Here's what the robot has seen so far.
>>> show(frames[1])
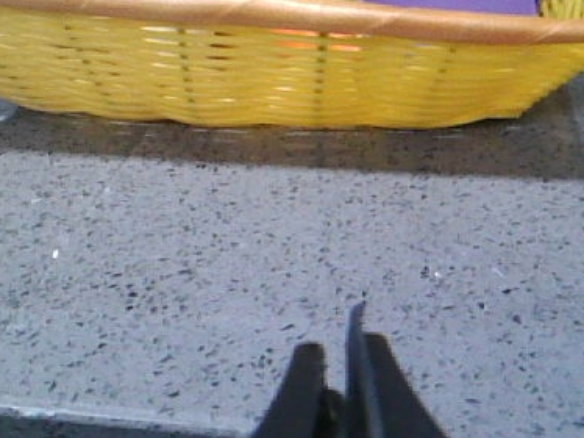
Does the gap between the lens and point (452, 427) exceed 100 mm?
yes
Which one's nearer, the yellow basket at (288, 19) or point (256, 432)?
point (256, 432)
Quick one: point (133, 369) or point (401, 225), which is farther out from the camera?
point (401, 225)
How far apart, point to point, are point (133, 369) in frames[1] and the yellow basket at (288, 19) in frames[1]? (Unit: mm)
around 111 mm
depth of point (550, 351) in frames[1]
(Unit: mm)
around 201 mm
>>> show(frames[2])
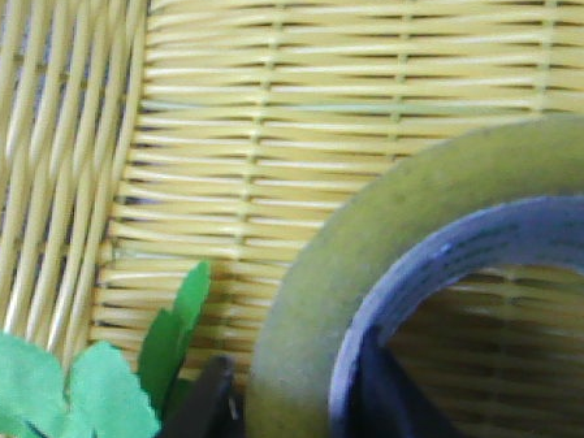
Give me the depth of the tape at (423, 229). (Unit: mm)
around 107 mm
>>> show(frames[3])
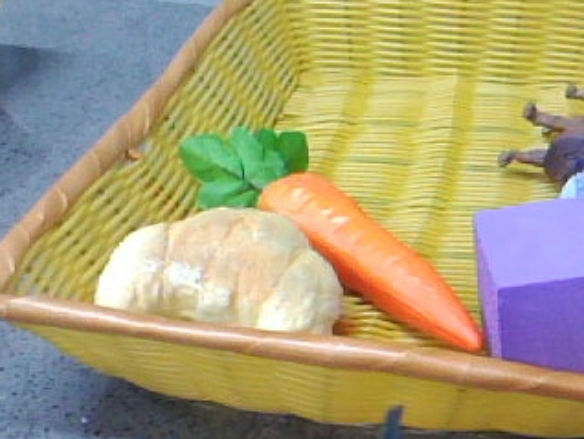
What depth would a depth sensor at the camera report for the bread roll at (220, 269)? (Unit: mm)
around 358 mm
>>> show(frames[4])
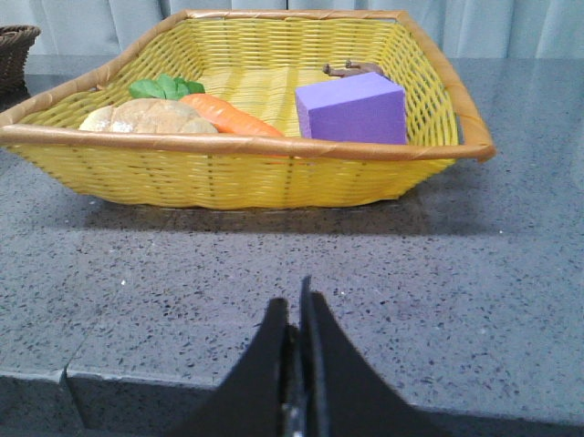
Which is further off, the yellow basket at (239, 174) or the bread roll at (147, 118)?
the bread roll
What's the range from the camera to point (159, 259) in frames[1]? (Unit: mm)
around 239 mm
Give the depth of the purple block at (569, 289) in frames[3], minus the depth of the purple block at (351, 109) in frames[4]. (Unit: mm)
42 mm
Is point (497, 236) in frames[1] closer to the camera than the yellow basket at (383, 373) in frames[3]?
yes
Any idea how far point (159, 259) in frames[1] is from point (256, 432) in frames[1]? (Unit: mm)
around 155 mm
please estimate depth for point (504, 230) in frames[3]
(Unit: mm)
around 352 mm
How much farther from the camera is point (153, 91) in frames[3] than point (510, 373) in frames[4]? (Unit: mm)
303 mm
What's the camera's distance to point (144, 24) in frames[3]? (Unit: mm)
around 770 mm
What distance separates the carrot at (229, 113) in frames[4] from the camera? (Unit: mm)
around 357 mm
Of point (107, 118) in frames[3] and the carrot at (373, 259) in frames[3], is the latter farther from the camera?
no
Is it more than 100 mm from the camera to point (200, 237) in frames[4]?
yes
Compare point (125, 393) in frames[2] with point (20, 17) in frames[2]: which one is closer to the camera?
point (125, 393) in frames[2]
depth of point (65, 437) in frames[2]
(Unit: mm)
around 133 mm
